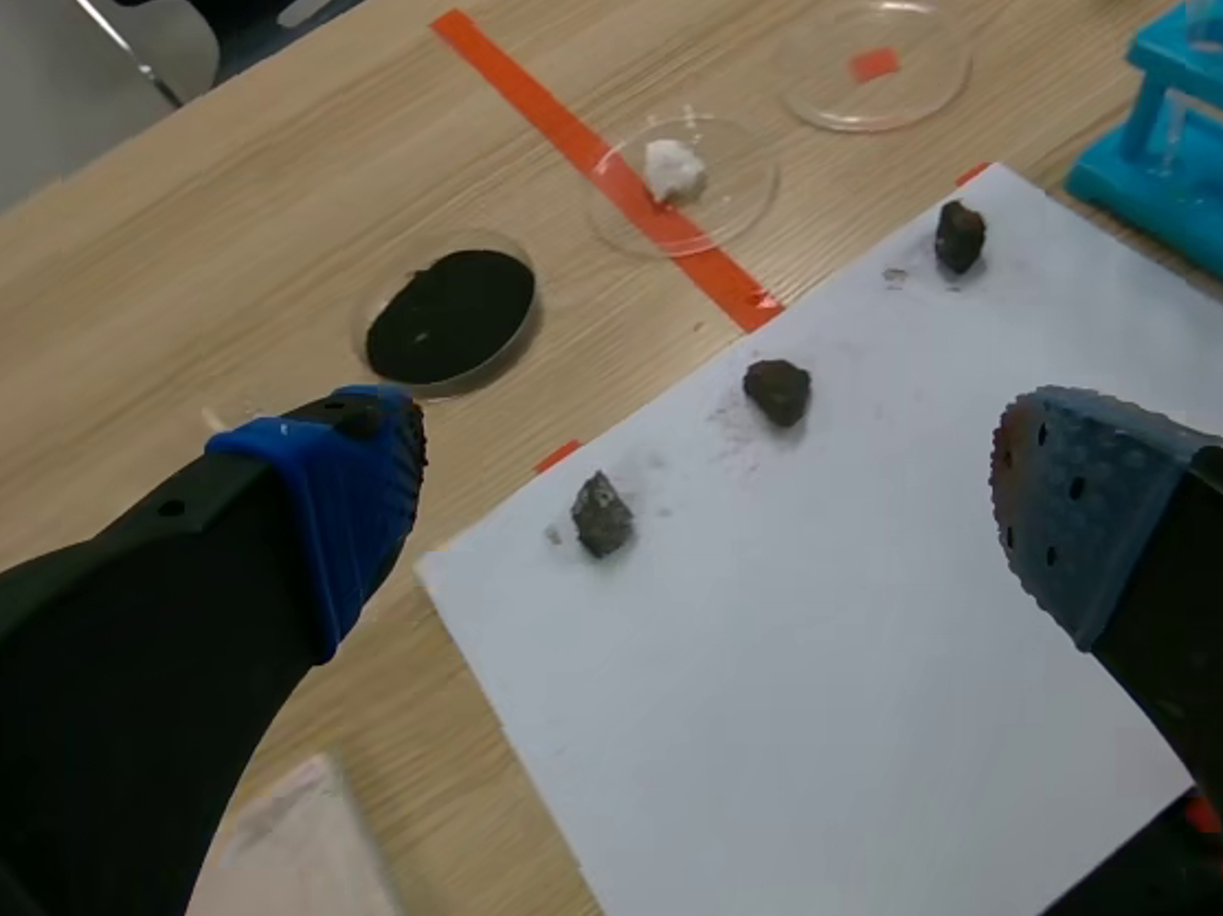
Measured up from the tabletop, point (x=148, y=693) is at 22.2 cm.
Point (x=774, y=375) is 1.6 cm above the tabletop.
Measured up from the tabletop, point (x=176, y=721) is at 21.7 cm.
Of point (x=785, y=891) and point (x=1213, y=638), point (x=785, y=891) is lower.
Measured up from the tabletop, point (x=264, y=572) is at 21.2 cm.
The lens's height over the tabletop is 28.6 cm.
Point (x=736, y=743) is 0.0 cm above the tabletop.
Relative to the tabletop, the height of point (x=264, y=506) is 21.6 cm.
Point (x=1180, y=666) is 18.8 cm above the tabletop.
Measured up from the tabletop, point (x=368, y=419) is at 20.3 cm.
